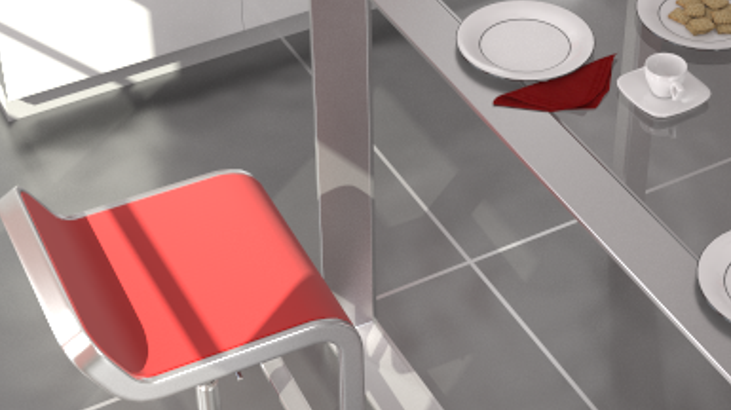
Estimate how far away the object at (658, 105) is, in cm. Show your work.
Endpoints: (615, 85), (710, 93)
Physical size ≈ 14.3 cm
Apparent size = sqrt((710 - 615)^2 + (93 - 85)^2) = 95 px
Focal length ≈ 1680 px
Depth = focal length * physical size / apparent size = 1680 * 14.3 / 95 = 252.9 cm
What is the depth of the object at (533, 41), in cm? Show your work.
Endpoints: (457, 41), (594, 41)
Physical size ≈ 21.3 cm
Apparent size = 594 - 457 = 137 px
Depth = focal length * physical size / apparent size = 1680 * 21.3 / 137 = 261.2 cm
